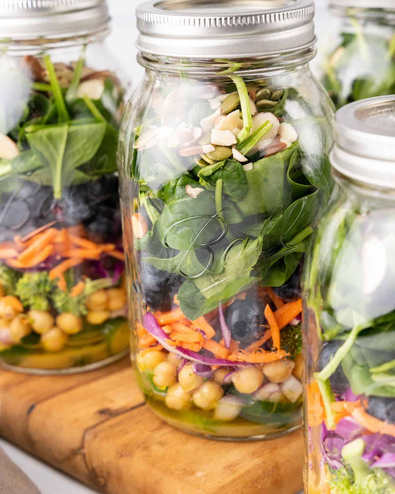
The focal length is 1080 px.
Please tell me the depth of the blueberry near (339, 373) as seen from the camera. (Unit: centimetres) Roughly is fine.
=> 39 cm.
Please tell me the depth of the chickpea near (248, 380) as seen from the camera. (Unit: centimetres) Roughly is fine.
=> 46 cm.
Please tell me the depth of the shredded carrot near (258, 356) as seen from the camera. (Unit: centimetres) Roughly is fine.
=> 46 cm.
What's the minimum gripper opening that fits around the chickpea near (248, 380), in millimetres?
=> 11 mm.
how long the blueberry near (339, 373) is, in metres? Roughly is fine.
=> 0.02 m.
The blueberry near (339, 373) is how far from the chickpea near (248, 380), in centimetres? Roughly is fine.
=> 7 cm.
